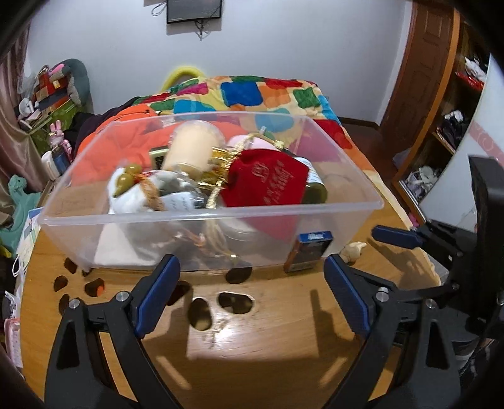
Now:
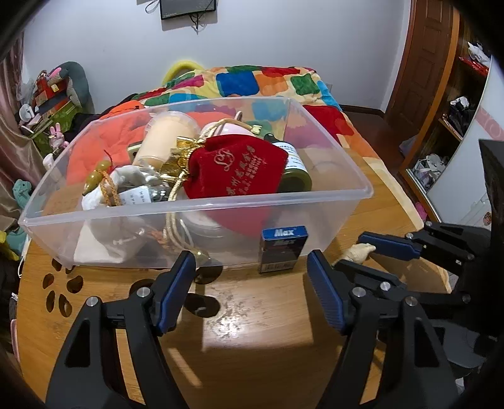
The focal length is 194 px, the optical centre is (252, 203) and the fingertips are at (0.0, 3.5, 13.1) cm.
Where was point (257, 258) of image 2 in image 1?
[284, 259]
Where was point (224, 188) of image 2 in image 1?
[262, 198]
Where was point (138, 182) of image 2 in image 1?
[172, 187]
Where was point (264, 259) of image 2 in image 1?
[294, 259]
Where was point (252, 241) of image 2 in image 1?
[281, 245]
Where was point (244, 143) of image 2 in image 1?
[275, 158]
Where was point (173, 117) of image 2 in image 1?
[202, 127]
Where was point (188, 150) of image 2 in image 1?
[226, 161]
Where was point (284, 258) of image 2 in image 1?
[310, 258]
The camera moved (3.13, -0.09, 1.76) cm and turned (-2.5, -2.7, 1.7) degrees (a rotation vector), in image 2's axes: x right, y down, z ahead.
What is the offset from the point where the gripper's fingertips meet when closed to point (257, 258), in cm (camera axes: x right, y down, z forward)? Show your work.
In image 1: (284, 259)
Lens distortion: small
With the camera's turn undone = (284, 259) rotated by (2.5, 2.7, -1.7) degrees = (295, 249)
Shift in x = 295 - 257 = 38 px
Pixels from centre = 295 - 252 = 43 px
Depth = (focal length · move right - pixels from centre · move ahead) / shift = (194 · 3.13 - 43 · 1.76) / 38 = (607.22 - 75.68) / 38 = 531.54 / 38 = 14.0 cm
Right of the camera = (x - centre x) · depth / focal length = (257 - 252) · 14.0 / 194 = 0.4 cm
Down from the camera = (y - centre y) · depth / focal length = (258 - 203) · 14.0 / 194 = 4.0 cm
Offset = (right, down, depth) - fingertips = (0.4, 4.0, 14.0) - (0.0, 3.5, 13.1) = (0.4, 0.5, 0.9) cm
Between the fingers? maybe
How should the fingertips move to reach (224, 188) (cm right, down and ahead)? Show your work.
In image 1: (262, 198)
Lens distortion: small
With the camera's turn undone = (262, 198) rotated by (2.5, 2.7, -1.7) degrees = (271, 189)
Shift in x = 271 - 224 = 47 px
Pixels from centre = 271 - 252 = 19 px
Depth = (focal length · move right - pixels from centre · move ahead) / shift = (194 · 3.13 - 19 · 1.76) / 47 = (607.22 - 33.44) / 47 = 573.78 / 47 = 12.2 cm
Right of the camera = (x - centre x) · depth / focal length = (224 - 252) · 12.2 / 194 = -1.8 cm
Down from the camera = (y - centre y) · depth / focal length = (188 - 203) · 12.2 / 194 = -0.9 cm
Offset = (right, down, depth) - fingertips = (-1.8, -0.9, 12.2) - (0.0, 3.5, 13.1) = (-1.8, -4.4, -0.9) cm
Between the fingers? no
